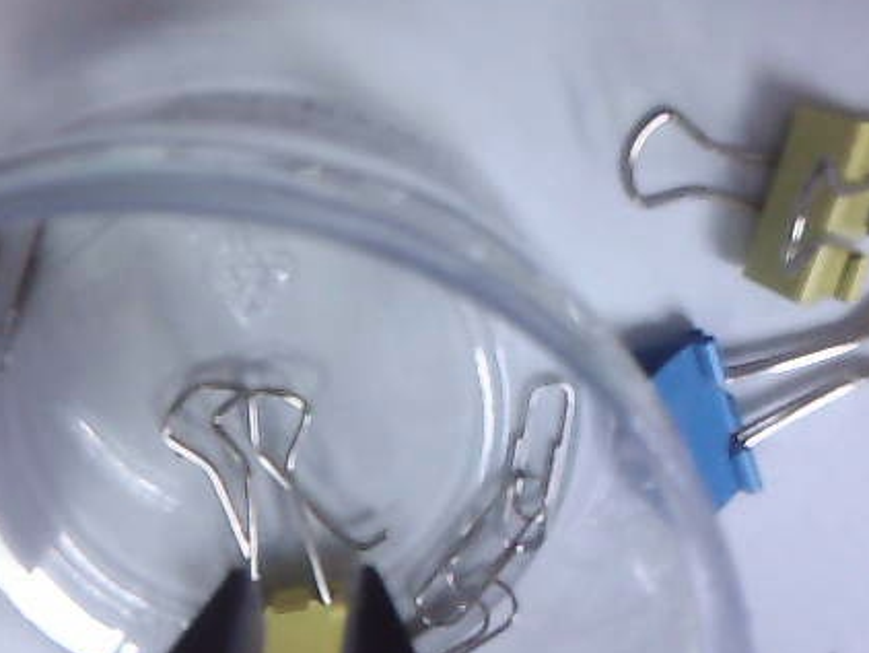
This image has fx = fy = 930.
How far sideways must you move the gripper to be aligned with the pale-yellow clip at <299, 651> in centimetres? 0.5cm to the left
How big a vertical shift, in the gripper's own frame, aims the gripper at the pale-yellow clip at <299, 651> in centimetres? 3.7cm down
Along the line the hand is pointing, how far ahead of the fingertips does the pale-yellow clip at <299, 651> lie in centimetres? Approximately 2.1cm
